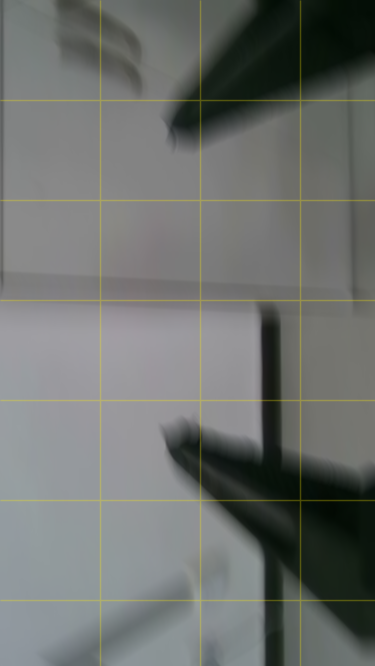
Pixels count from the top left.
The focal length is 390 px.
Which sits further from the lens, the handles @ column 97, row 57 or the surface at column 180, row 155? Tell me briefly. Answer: Farther: the surface at column 180, row 155
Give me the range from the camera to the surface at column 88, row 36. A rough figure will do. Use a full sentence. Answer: The camera is 0.42 m from the surface at column 88, row 36.
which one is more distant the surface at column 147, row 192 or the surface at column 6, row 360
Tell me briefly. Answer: the surface at column 6, row 360
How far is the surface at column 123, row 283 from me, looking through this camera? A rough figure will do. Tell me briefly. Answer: The depth is 0.44 m.
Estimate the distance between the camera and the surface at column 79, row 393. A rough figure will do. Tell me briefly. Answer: Depth: 0.73 m.
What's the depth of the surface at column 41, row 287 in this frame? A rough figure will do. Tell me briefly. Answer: Roughly 0.38 m from the viewpoint.
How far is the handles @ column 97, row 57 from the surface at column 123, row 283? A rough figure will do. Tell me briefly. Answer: Looks like 0.25 m.
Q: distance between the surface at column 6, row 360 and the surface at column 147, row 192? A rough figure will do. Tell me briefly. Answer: I'd say 0.38 m.
